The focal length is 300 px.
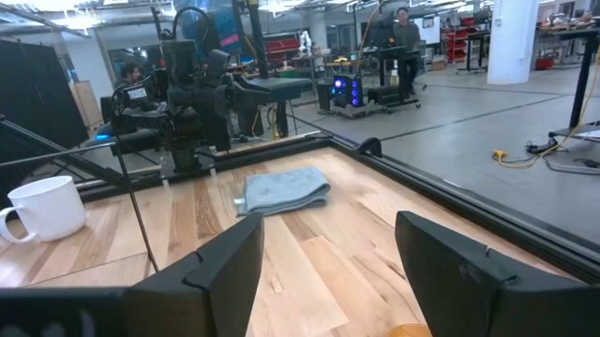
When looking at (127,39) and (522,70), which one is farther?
(522,70)

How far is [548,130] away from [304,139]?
3447mm

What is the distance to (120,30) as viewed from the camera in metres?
4.21

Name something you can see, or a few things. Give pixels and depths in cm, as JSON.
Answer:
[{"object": "white mug", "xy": [42, 211], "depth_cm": 48.4}, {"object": "folded grey-blue cloth", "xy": [280, 190], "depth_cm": 55.4}]

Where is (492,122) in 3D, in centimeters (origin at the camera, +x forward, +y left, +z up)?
(360.4, -228.8, 56.3)

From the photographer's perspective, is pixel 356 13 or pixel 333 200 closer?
pixel 333 200

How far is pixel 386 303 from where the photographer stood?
0.30 m

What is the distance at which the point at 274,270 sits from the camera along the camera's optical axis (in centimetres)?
37.5

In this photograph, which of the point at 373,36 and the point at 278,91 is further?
the point at 373,36

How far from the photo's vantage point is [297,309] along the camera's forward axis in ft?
1.02

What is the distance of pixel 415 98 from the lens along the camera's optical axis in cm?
476.9

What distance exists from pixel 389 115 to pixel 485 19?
257.8 centimetres

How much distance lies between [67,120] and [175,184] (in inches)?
152.99

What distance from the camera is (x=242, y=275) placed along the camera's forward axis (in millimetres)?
79

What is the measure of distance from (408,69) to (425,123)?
1.09 m

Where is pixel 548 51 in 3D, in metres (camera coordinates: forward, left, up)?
(5.164, -4.251, 2.014)

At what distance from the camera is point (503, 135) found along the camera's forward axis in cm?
318.4

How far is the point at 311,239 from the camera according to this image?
0.43 meters
